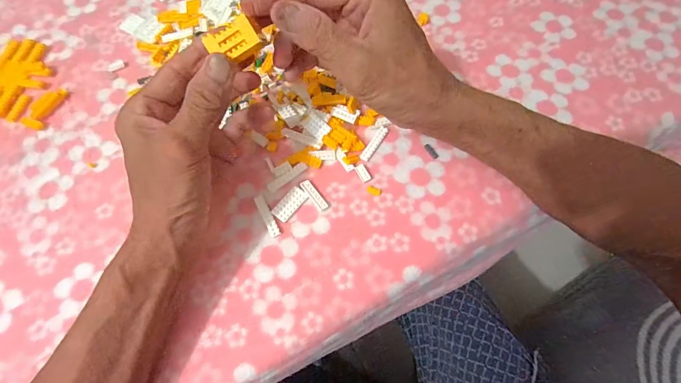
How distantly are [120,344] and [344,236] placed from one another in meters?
0.166

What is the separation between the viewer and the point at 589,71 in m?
0.337

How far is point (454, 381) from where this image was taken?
18.20 inches

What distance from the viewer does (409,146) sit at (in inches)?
12.54

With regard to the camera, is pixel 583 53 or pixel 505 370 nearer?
pixel 583 53

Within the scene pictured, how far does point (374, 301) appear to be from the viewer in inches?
10.66

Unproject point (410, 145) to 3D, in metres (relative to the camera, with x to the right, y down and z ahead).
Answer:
(0.066, -0.043, 0.319)

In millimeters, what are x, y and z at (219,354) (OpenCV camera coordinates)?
(-89, 120, 257)

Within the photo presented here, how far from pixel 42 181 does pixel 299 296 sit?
0.875 ft

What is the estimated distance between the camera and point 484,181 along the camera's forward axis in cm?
30.0

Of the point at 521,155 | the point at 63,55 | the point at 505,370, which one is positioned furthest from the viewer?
the point at 505,370

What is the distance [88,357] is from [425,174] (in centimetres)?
26.9

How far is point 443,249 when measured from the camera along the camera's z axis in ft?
0.919

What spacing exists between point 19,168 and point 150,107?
0.678 feet

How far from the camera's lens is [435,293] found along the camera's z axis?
0.400 metres

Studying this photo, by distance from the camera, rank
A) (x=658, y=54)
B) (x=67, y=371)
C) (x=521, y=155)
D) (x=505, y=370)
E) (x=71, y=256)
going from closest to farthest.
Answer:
(x=67, y=371) → (x=521, y=155) → (x=71, y=256) → (x=658, y=54) → (x=505, y=370)

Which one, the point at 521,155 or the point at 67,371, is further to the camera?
the point at 521,155

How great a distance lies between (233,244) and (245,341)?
0.077 meters

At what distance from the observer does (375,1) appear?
21.1 cm

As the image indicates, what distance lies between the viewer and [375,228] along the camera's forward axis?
0.288 metres

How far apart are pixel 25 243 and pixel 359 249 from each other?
0.940 feet

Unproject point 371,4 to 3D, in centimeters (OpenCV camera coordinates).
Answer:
(2.0, -11.5, 21.3)
